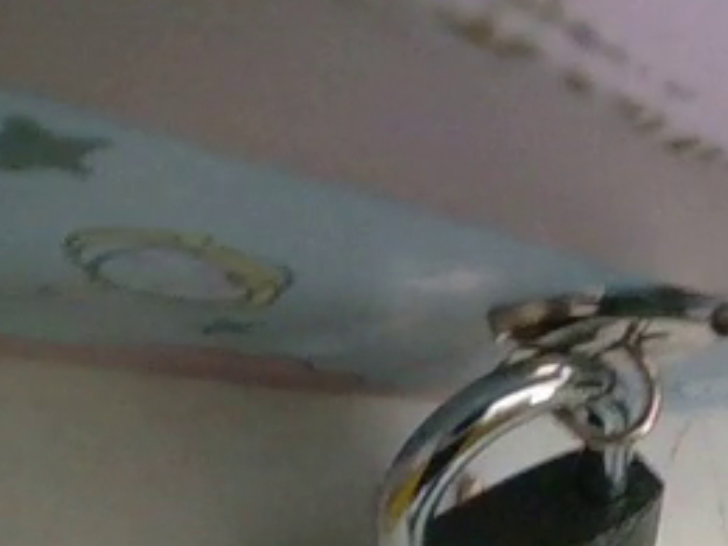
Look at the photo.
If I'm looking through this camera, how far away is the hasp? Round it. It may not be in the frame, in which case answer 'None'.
Roughly 9cm.
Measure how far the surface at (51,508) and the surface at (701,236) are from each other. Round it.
Roughly 7cm.
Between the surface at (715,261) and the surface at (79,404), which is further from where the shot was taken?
The surface at (79,404).
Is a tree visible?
No.
